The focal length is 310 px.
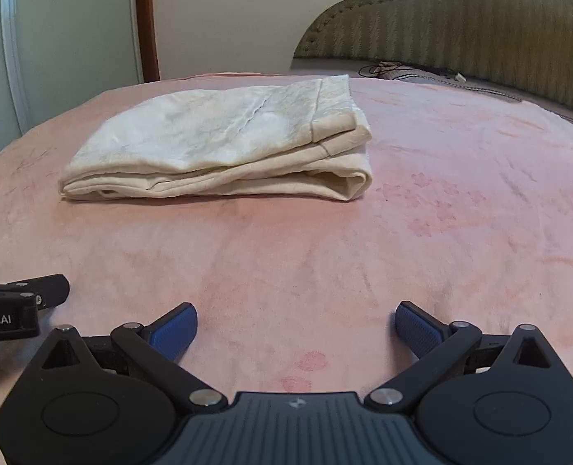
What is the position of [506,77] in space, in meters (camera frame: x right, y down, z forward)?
(1.091, -0.783, 1.101)

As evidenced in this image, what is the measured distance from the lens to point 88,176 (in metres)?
0.223

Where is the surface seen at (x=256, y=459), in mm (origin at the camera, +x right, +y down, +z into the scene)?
(-5, 37, 41)

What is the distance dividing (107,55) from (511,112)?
4.924 ft

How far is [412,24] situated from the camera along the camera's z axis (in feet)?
3.483

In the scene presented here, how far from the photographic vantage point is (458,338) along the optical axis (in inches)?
3.01

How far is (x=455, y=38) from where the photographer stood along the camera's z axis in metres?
1.050

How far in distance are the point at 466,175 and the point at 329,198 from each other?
5.92 inches

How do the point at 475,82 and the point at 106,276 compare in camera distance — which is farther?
the point at 475,82

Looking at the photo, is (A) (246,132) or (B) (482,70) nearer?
(A) (246,132)

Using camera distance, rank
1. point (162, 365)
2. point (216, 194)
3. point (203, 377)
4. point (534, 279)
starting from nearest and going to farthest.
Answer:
point (162, 365) → point (203, 377) → point (534, 279) → point (216, 194)

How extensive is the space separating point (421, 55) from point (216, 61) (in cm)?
98.9

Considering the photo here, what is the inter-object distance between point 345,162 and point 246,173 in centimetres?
7.3

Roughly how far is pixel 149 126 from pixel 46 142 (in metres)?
0.261

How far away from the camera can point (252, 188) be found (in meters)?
0.231

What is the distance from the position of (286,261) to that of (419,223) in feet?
0.332

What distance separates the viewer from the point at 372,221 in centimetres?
20.9

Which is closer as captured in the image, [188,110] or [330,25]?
[188,110]

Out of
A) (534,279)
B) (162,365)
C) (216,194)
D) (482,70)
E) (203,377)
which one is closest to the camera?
(162,365)

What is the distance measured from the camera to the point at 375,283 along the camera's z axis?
0.164 metres

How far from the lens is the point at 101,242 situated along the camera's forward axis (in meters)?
0.192

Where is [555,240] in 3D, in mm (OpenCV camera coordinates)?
(221, 6, 181)

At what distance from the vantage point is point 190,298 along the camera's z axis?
0.158 metres
